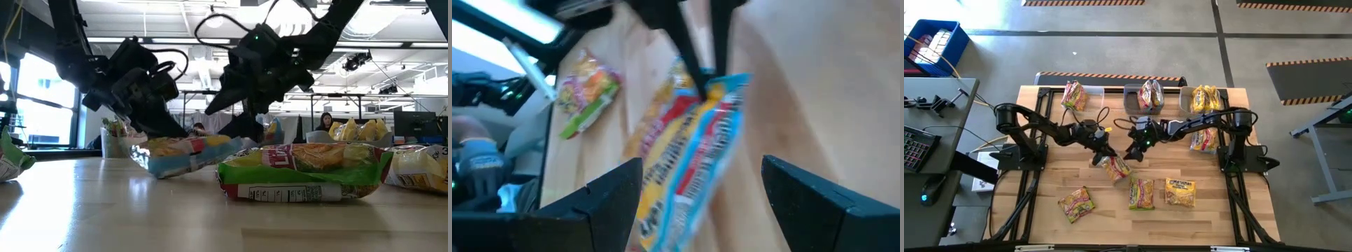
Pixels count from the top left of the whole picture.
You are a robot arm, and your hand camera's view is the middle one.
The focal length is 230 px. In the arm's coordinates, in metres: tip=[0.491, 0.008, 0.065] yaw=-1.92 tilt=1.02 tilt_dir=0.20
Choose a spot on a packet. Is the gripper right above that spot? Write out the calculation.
Packet: at (686, 161)
Where the gripper would land: (758, 187)
Gap right in the picture ≈ -0.023 m
Gap up in the picture ≈ 0.011 m
Picture right, in the arm's axes = (cos(yaw), sin(yaw)) = (cos(-1.92), sin(-1.92)) = (-0.342, -0.940)
Picture up, in the arm's axes = (-sin(yaw), cos(yaw)) = (0.940, -0.342)
Move = gap right × picture right + gap up × picture up = -0.023 × (-0.342, -0.940) + 0.011 × (0.940, -0.342) = (0.018, 0.018) m
Goal = tip + move = (0.491, 0.008) + (0.018, 0.018) = (0.509, 0.026) m
Length of the move = √(0.018² + 0.018²) = 0.025 m
Lined up (within 0.02 m)? 0.025 ≥ 0.02, so no
